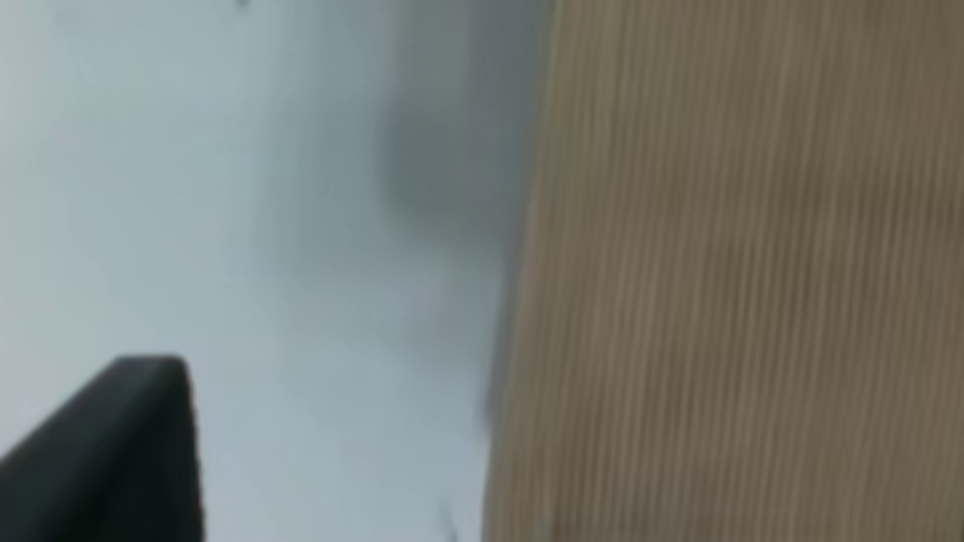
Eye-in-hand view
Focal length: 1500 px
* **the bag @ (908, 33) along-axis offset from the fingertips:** 5.1 in
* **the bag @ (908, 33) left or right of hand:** right
